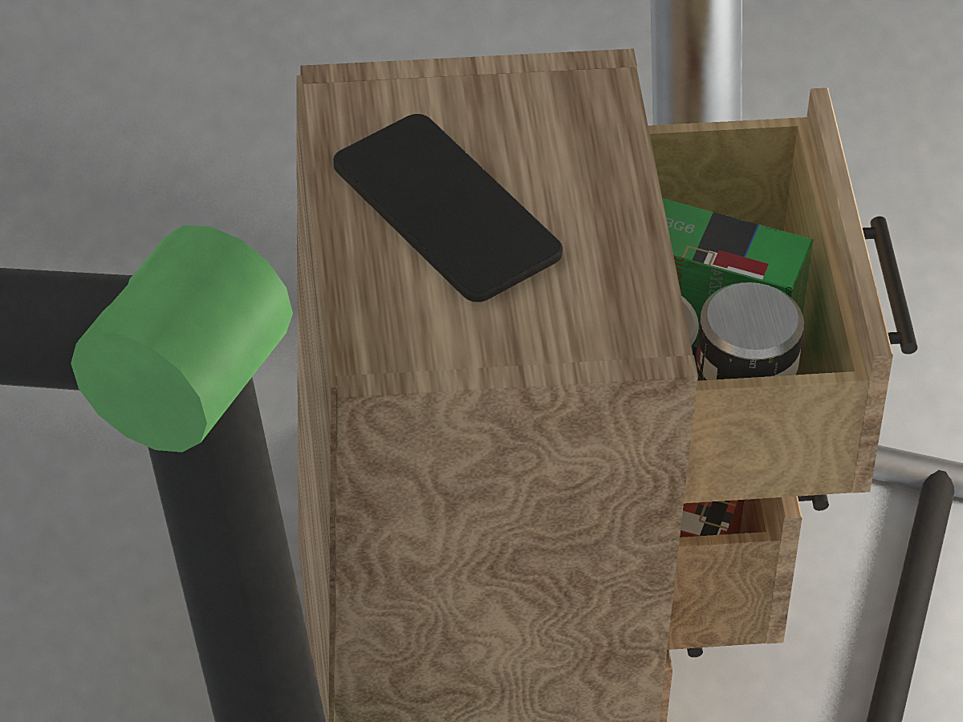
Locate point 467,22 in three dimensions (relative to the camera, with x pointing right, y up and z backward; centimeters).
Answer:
(-1.2, 28.9, -327.0)

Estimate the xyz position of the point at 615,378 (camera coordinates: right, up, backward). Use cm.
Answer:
(8.3, -1.1, -235.3)

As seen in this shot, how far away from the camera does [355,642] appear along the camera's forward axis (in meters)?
2.52

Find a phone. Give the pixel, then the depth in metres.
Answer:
[448,207], 2.435 metres

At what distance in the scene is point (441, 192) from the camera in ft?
8.02

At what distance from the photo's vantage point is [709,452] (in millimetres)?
2455

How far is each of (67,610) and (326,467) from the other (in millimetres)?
456

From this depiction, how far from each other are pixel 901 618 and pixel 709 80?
43.5 centimetres

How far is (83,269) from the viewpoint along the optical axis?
306.2 centimetres

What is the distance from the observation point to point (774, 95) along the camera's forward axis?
322.3cm

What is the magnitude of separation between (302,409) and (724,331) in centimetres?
39.2

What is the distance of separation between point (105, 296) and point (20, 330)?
57 mm

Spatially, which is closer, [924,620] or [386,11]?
[924,620]

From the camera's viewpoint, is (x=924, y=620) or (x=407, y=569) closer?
(x=407, y=569)

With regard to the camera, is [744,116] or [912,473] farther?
[744,116]

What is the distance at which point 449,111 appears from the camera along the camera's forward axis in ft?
8.22

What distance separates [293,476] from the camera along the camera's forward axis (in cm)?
292.5

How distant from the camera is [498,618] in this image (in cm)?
251.5
